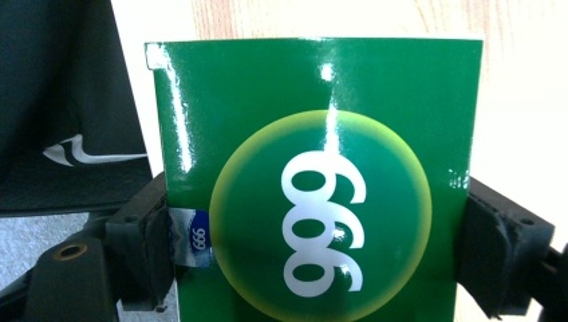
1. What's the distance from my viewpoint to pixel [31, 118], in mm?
177 millimeters
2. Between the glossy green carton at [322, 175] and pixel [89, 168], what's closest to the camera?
the glossy green carton at [322, 175]
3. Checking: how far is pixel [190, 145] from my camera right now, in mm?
65 millimeters
